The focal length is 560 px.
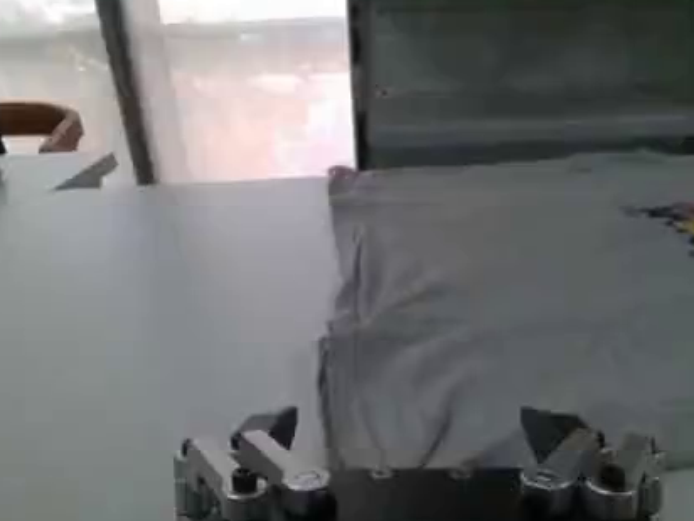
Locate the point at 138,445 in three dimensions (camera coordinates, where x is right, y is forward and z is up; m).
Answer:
(-0.092, 0.248, -0.082)

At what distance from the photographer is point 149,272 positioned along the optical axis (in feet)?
1.38

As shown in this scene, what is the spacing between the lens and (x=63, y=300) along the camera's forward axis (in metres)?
0.39

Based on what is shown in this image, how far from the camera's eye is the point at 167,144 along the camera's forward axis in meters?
1.79

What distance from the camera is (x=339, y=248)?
44.1 cm

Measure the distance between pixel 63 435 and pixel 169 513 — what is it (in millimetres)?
80

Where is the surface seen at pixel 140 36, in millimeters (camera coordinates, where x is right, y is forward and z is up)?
(-599, 1675, 653)

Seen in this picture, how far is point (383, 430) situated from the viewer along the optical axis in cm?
24.6

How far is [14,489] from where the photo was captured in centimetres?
23.0

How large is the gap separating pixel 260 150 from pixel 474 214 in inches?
53.93

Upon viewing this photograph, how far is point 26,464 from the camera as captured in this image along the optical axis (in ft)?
0.80

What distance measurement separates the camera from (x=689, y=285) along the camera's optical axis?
346 millimetres

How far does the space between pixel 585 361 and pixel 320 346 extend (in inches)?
5.60

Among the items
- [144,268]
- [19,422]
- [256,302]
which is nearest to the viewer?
[19,422]

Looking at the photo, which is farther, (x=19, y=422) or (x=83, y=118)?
(x=83, y=118)

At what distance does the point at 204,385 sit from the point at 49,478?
78mm

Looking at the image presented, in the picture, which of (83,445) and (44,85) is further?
(44,85)

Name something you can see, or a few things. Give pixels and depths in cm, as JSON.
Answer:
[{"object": "shirt", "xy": [629, 304], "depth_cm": 33.1}]
